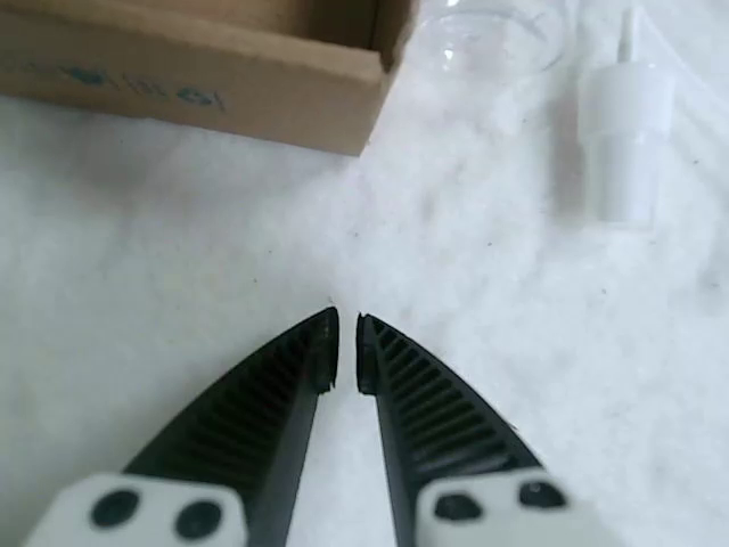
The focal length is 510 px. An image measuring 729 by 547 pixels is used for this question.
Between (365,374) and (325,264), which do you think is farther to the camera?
(325,264)

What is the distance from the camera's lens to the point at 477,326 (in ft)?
0.486

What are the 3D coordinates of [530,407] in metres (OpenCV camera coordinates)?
(0.044, 0.039, 0.149)

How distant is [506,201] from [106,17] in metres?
0.107

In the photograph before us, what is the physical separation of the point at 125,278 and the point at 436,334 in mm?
86

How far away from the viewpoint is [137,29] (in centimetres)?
8.9

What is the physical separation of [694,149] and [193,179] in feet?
0.487

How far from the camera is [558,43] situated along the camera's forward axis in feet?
0.502

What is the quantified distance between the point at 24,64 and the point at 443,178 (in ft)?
0.343

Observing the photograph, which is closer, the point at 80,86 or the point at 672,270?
the point at 80,86

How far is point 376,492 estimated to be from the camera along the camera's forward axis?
14.2 cm

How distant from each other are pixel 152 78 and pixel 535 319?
0.381ft

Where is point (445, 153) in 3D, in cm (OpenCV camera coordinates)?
(2.0, -3.5, 14.9)

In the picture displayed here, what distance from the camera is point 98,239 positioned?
13.8cm

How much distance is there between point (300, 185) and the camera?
14.4cm

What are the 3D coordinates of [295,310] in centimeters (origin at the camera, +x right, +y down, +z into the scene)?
(-2.3, 1.0, 14.3)

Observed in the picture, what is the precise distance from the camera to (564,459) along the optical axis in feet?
0.490

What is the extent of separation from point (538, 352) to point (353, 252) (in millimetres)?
61

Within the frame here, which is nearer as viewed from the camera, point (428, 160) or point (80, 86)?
point (80, 86)

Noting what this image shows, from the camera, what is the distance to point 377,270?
0.146 metres

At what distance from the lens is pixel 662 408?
0.153 metres
